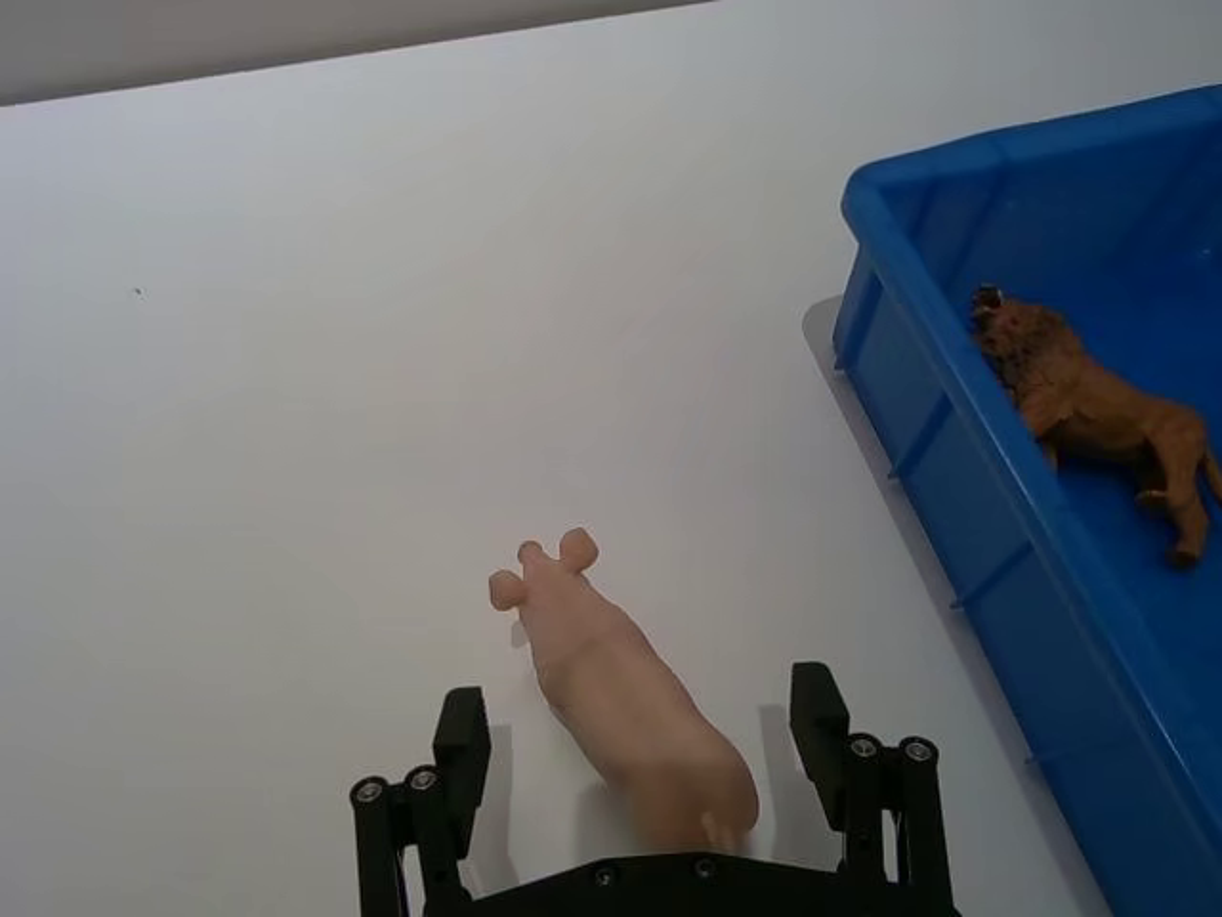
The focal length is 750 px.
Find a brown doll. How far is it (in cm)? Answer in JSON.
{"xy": [1100, 411], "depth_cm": 23.3}
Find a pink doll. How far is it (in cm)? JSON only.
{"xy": [598, 652], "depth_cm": 19.0}
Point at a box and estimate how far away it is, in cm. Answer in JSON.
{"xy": [911, 390], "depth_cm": 21.8}
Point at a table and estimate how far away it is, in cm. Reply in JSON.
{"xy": [287, 383], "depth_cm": 23.5}
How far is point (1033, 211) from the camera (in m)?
0.232
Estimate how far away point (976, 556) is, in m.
0.212
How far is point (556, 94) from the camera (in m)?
0.290
